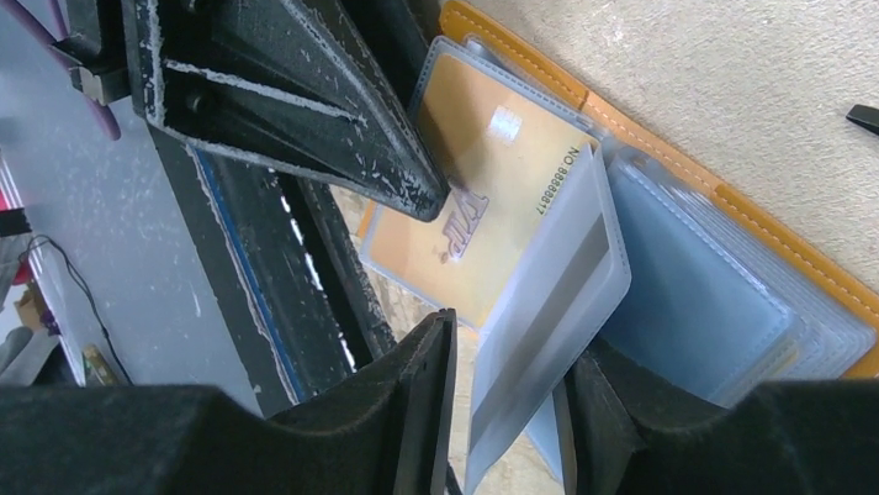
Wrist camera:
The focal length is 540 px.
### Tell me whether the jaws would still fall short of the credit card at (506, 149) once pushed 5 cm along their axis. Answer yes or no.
no

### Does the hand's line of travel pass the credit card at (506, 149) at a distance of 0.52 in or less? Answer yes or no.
no

